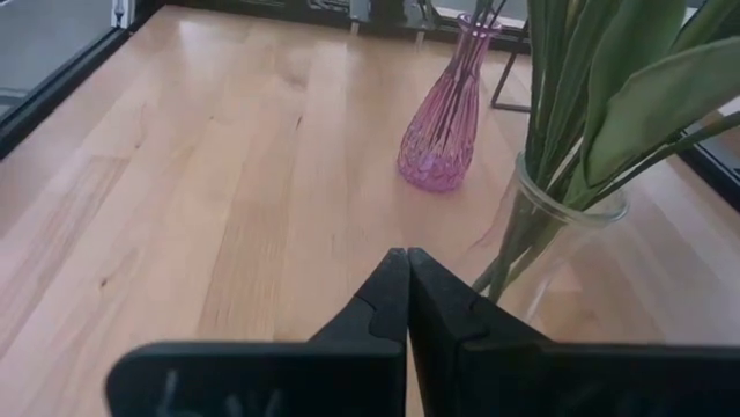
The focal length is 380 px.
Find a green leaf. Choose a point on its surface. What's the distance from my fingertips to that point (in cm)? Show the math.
Where the fingertips would meet: at (409, 272), depth ≈ 10.9 cm
Green leaf: at (687, 85), depth ≈ 7.0 cm
Ahead = object depth - fingertip depth = 7.0 - 10.9 = -3.9 cm
Right of the fingertips ≈ 4.8 cm
Down from the fingertips ≈ -4.2 cm
Total distance = √(ahead² + right² + down²) = √((-3.9)² + 4.8² + (-4.2)²) = 7.5 cm
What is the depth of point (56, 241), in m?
0.254
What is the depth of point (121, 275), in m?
0.245
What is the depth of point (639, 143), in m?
0.091
